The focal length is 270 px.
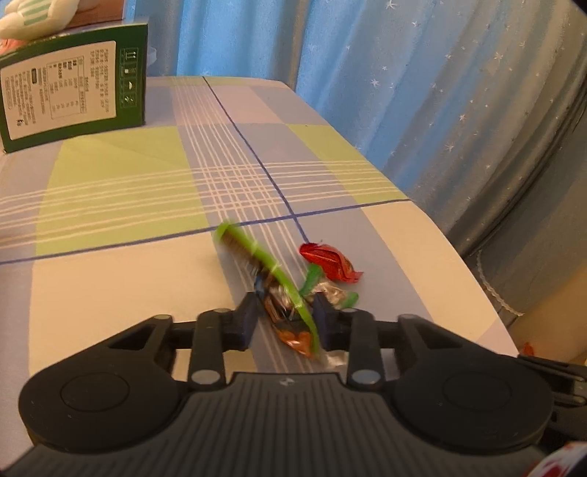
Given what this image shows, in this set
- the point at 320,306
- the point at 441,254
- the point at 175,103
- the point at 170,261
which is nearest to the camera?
the point at 320,306

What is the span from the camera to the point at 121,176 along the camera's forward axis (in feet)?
0.715

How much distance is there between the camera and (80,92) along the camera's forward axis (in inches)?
8.24

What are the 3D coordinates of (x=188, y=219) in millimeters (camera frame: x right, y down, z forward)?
(-77, -10, 207)

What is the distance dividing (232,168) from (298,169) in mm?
72

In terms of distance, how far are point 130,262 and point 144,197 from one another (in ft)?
0.219

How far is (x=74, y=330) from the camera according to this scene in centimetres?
12.3

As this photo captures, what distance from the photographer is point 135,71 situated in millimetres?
230

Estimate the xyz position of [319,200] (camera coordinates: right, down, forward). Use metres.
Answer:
(0.032, -0.030, 0.264)

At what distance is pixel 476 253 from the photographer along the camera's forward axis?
1.017 metres

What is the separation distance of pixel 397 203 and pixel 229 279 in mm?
214

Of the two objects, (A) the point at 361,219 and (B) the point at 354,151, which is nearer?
(A) the point at 361,219

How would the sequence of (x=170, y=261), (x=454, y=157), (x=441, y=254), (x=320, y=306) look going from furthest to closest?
(x=454, y=157)
(x=441, y=254)
(x=170, y=261)
(x=320, y=306)

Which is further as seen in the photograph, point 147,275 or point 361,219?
point 361,219

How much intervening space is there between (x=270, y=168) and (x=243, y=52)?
44.2 centimetres

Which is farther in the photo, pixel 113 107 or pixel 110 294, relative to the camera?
pixel 113 107

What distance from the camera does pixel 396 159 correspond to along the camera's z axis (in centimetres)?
82.6

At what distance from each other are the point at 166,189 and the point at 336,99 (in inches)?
22.88

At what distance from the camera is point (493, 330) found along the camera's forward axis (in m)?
0.203

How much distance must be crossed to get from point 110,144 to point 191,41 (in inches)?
15.82

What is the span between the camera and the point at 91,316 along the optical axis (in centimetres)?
13.4

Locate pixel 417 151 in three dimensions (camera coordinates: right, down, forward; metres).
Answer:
(0.425, -0.264, 0.797)

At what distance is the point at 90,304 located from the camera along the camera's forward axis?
0.138 metres
